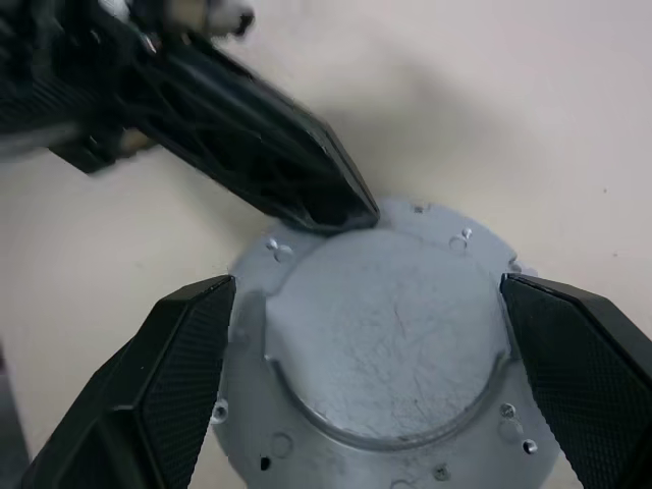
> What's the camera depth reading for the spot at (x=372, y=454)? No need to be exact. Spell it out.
three inches
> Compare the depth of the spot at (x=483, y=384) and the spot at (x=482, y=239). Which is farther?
the spot at (x=482, y=239)
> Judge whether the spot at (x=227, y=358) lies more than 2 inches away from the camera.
yes
